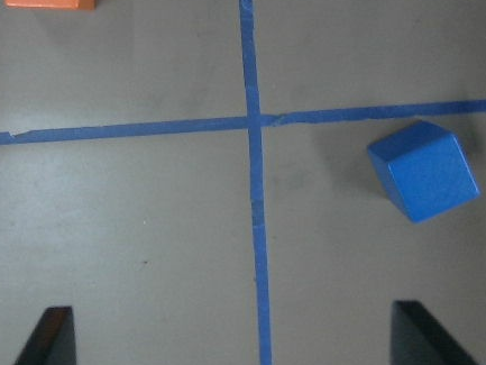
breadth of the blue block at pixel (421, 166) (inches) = 2.3
